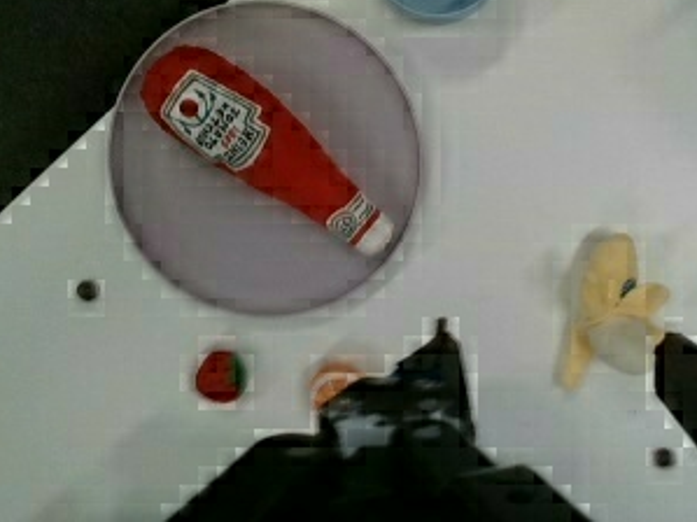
Input: If a text caption were centered exactly between the small red strawberry at 220,376 and the banana at 607,306, on which side of the caption would the small red strawberry at 220,376 be: left or right?
Output: left
Input: To carry something from the banana at 607,306 over to the small red strawberry at 220,376, which direction in the camera image does the arm travel, right or left?
Output: left
Input: Is the part of the round grey plate at 175,243 lost if only the right half of the frame is kept?
Output: yes
Input: A slot cut to match the width of the round grey plate at 175,243 is used for the small red strawberry at 220,376. Is the slot too narrow or too wide for it?
Output: too wide
Input: Would placing the round grey plate at 175,243 require less free space than placing the small red strawberry at 220,376?
Output: no
Input: Should a rope on the round grey plate at 175,243 be pulled leftwards to centre it in the frame?
Output: no
